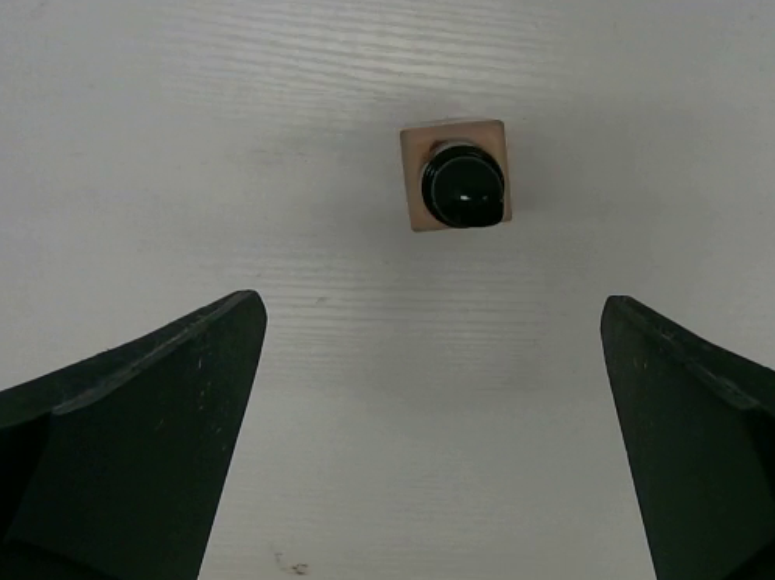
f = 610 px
**Question:** Tell me how far into the scene the black cap sits, measured from the camera.
**Answer:** Its depth is about 0.149 m.

**Question:** Can the hand, opened 0.035 m, get around the black cap?
**Answer:** yes

